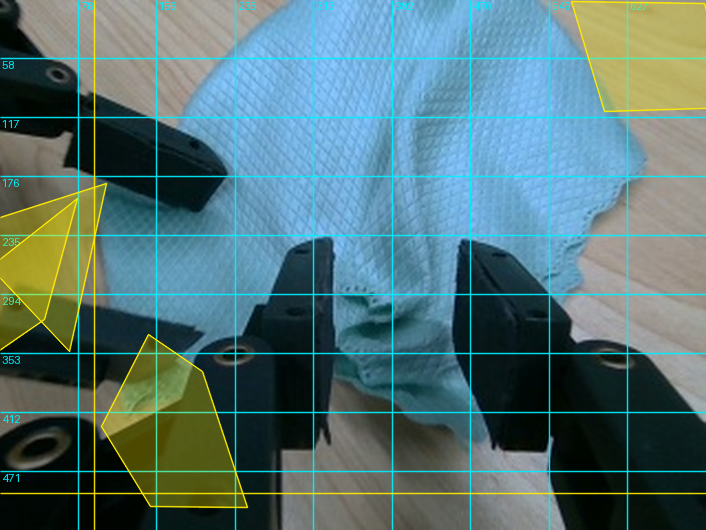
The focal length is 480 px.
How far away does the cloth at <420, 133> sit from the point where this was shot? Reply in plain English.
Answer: Along the camera's viewing axis, the cloth at <420, 133> is 0.136 meters out.
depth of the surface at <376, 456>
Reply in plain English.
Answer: In camera coordinates, the surface at <376, 456> has a depth of 0.114 meters.
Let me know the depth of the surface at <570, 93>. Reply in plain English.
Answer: The depth of the surface at <570, 93> is 0.153 meters.
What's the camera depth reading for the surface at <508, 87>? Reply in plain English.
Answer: Measured from the camera, the surface at <508, 87> is 0.150 meters away.
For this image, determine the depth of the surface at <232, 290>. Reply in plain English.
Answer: The z-distance from the camera to the surface at <232, 290> is 0.139 meters.
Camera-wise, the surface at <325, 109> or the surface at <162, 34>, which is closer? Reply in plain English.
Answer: Of the surface at <162, 34> and the surface at <325, 109>, the one nearer the lens is the surface at <325, 109>.
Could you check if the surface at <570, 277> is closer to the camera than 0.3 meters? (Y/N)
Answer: Y.
